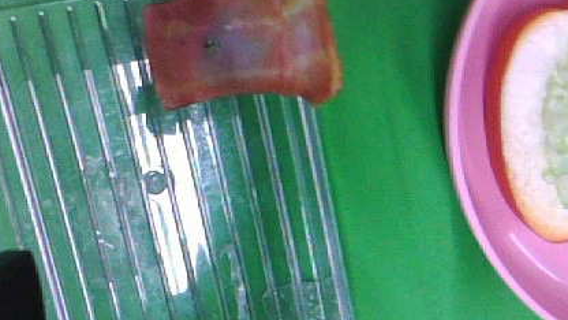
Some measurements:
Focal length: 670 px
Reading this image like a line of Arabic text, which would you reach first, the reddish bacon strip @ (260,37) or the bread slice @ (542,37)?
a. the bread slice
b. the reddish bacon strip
a. the bread slice
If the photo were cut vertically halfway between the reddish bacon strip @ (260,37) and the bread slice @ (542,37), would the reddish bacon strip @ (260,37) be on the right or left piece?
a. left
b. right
a. left
